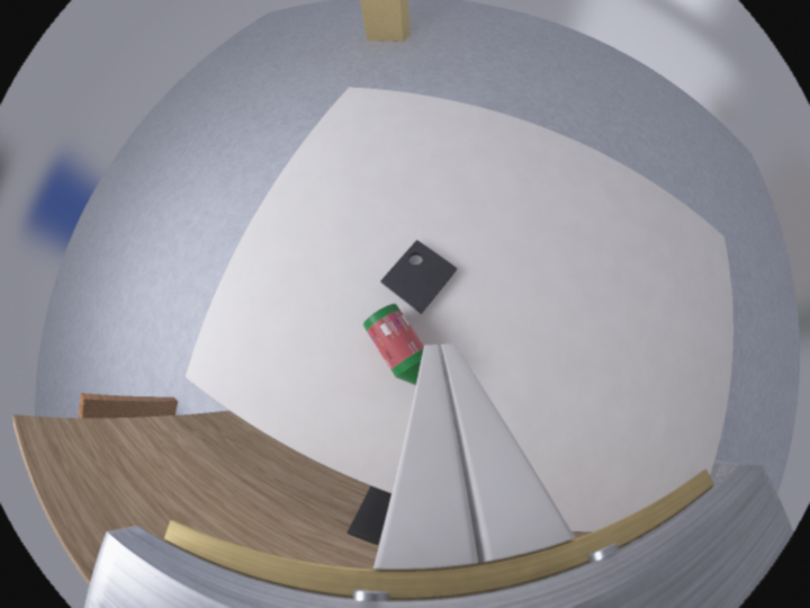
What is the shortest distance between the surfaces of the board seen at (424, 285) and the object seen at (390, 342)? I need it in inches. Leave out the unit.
0.9
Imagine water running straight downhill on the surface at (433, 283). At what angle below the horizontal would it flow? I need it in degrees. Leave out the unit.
0
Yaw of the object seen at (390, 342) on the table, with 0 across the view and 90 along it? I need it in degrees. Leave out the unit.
57
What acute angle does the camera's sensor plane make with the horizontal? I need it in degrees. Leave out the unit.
15
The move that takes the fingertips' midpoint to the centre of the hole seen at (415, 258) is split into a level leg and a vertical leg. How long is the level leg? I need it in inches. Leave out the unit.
8.1
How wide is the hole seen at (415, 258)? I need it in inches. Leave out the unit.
1.0
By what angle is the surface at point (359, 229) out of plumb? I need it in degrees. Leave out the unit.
90
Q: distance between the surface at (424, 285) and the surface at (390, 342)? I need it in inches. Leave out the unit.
5.3
